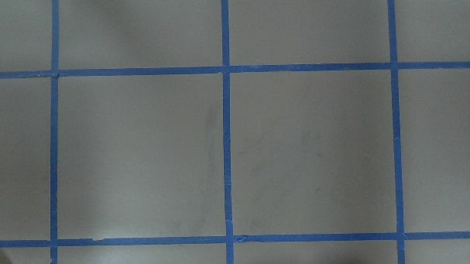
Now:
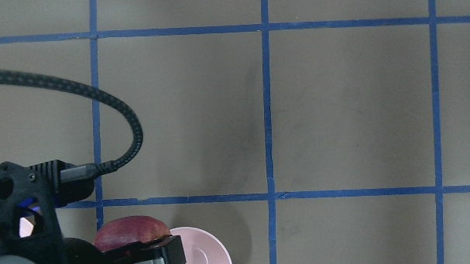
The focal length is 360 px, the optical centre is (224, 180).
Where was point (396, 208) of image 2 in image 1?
[357, 254]
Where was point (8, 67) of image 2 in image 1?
out of view
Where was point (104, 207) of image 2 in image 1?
[59, 247]
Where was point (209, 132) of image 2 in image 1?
[168, 173]
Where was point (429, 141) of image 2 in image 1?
[390, 186]
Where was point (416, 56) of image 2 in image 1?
[377, 101]
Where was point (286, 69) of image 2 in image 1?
[246, 111]
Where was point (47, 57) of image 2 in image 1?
[7, 94]
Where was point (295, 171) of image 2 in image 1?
[254, 214]
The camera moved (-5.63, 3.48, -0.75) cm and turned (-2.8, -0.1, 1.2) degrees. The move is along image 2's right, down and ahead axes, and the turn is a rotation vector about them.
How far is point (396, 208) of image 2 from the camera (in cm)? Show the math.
Match in image 1: (357, 254)
Lens distortion: small
With the camera's turn undone = (357, 254) rotated by (2.8, 0.1, -1.2) degrees = (358, 233)
Disparity in x = 358 - 396 = -38 px
Pixels from centre = 358 - 224 = 134 px
Depth = (focal length * move right - pixels from centre * move ahead) / disparity = (360 * (-5.63) - 134 * (-0.75)) / (-38) = (-2026.8 - (-100.5)) / (-38) = -1926.3 / (-38) = 50.7 cm
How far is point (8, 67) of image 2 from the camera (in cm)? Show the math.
Match in image 1: out of view, so can't triangulate
Depth by eye ~ 50.5 cm
